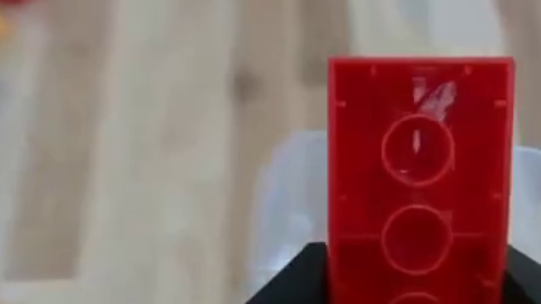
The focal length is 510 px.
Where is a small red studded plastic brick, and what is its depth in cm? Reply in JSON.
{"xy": [420, 233], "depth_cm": 9.1}
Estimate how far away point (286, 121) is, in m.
0.316
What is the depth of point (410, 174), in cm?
9.0
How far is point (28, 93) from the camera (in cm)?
33.3
